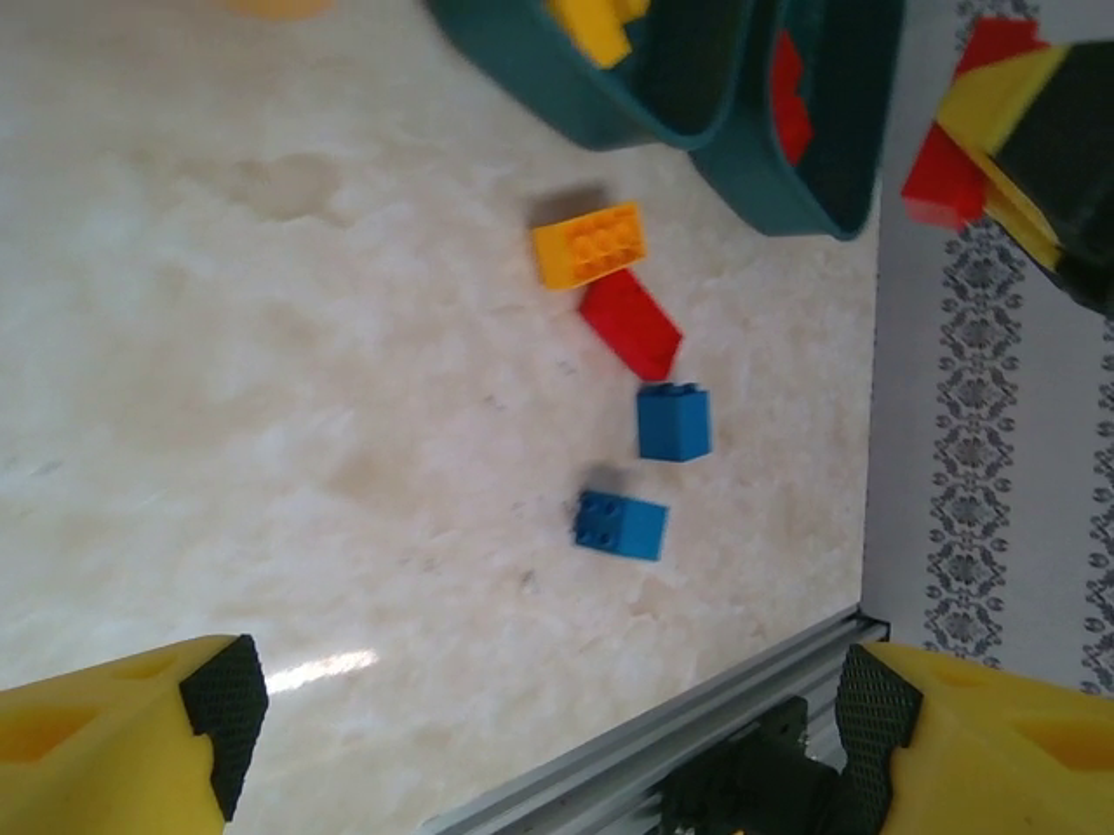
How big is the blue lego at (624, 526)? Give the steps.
Real size: about 4.8 cm
Opposite edges: (576, 517), (661, 534)
Size in the image = sqrt((661 - 576)^2 + (534 - 517)^2) = 87 px
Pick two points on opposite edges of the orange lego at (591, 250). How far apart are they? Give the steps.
Real size: about 3.1 cm
Opposite edges: (582, 216), (599, 277)
Size in the image = sqrt((599 - 582)^2 + (277 - 216)^2) = 63 px
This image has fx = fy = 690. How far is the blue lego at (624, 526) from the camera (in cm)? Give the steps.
Depth = focal length * real size / size in the image = 690 * 4.8 / 87 = 38.1 cm
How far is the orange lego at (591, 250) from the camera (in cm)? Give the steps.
Depth = focal length * real size / size in the image = 690 * 3.1 / 63 = 34.0 cm
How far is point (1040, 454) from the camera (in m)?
0.643
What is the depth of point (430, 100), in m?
0.296
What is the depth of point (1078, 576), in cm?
62.3
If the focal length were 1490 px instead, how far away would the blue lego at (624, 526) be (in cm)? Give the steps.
Depth = focal length * real size / size in the image = 1490 * 4.8 / 87 = 82.2 cm
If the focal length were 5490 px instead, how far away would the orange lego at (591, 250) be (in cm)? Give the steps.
Depth = focal length * real size / size in the image = 5490 * 3.1 / 63 = 270.1 cm
